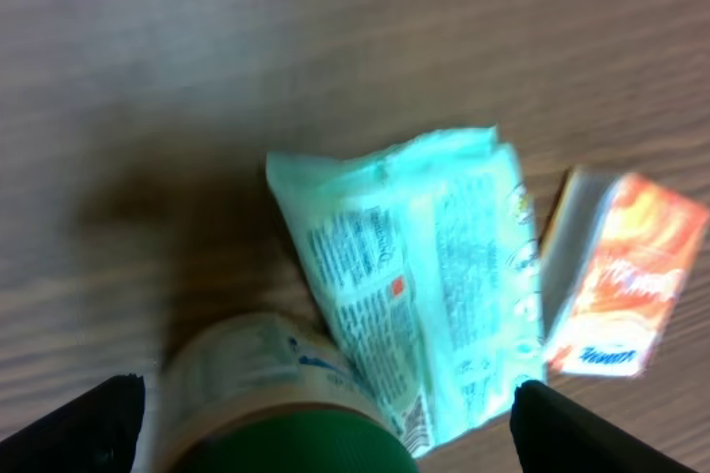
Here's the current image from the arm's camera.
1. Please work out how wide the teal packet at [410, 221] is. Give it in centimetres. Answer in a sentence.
Side to side, the width of the teal packet at [410, 221] is about 7.1 centimetres.
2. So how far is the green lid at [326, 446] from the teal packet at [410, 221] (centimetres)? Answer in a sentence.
The green lid at [326, 446] and the teal packet at [410, 221] are 6.7 centimetres apart.
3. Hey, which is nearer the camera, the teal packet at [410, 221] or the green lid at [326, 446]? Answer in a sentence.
Between the teal packet at [410, 221] and the green lid at [326, 446], the one that comes first in depth is the green lid.
